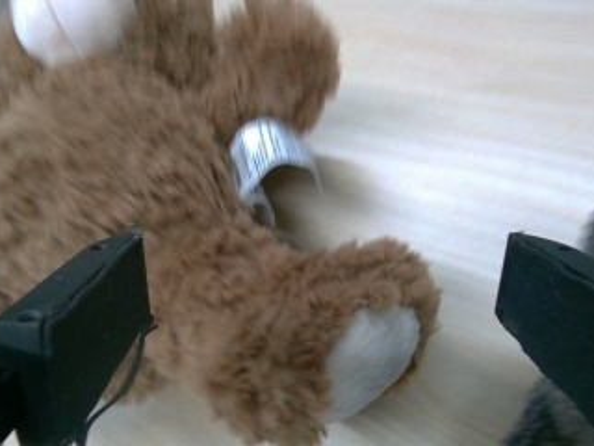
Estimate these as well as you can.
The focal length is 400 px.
Question: What distance is there between the surface at (390, 166) and the surface at (62, 97)?
A) 17.4 centimeters
B) 37.7 centimeters
Answer: A)

Question: What depth would a depth sensor at the camera report for the surface at (288, 80)?
A) 5.2 centimeters
B) 10.3 centimeters
C) 20.5 centimeters
Answer: C)

Question: Pick the nearer of the surface at (325, 333) and the surface at (290, 240).
A) the surface at (290, 240)
B) the surface at (325, 333)
Answer: B)

